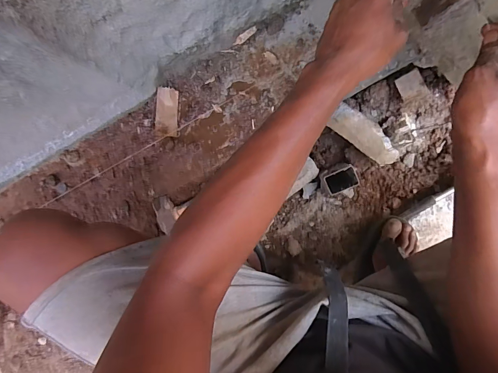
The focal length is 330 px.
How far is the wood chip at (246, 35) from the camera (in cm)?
63.1
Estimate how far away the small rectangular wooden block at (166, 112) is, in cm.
66.4
